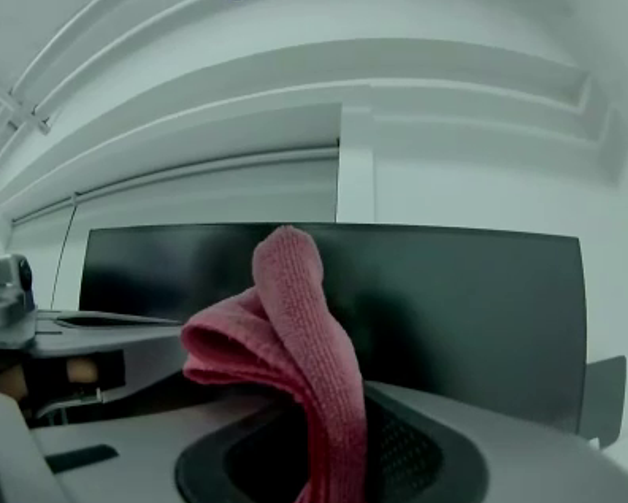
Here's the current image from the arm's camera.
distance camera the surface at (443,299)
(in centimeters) 18.8 centimeters
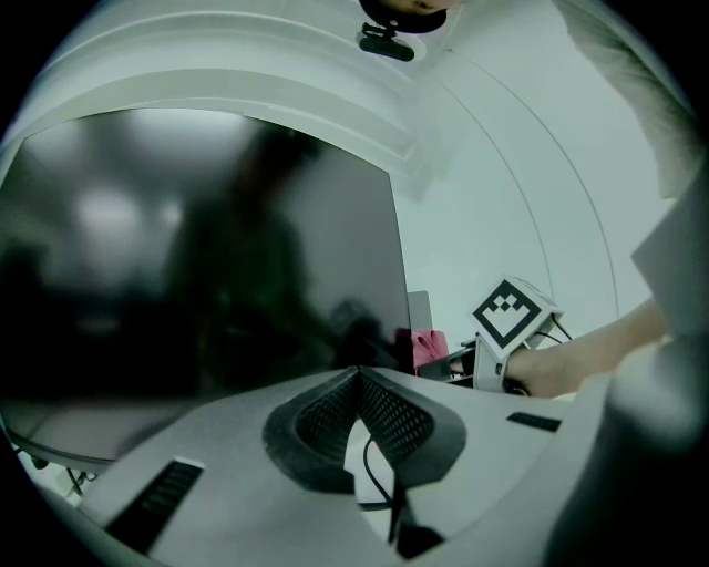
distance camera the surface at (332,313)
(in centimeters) 15.8 centimeters
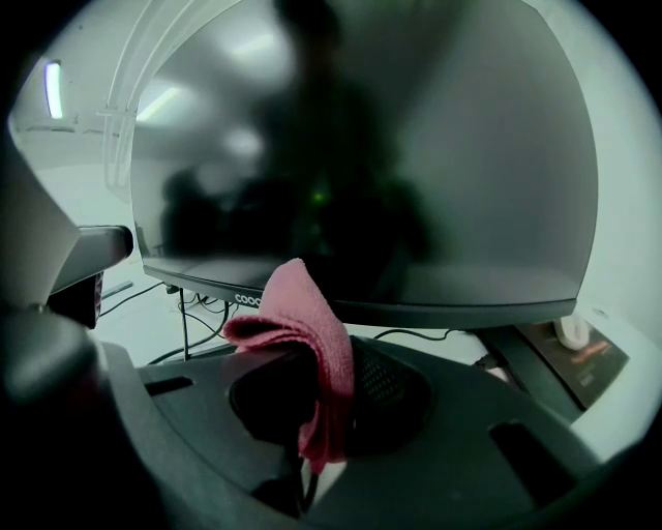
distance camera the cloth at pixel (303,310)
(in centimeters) 9.6 centimeters
